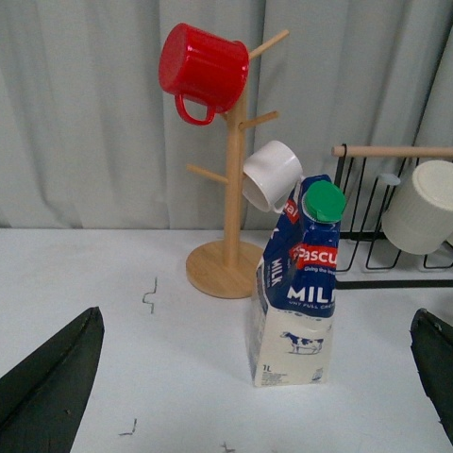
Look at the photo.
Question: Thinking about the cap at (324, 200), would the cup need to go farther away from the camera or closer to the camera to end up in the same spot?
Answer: closer

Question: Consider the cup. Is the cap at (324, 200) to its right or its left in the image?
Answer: left

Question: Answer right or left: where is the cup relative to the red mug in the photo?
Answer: right

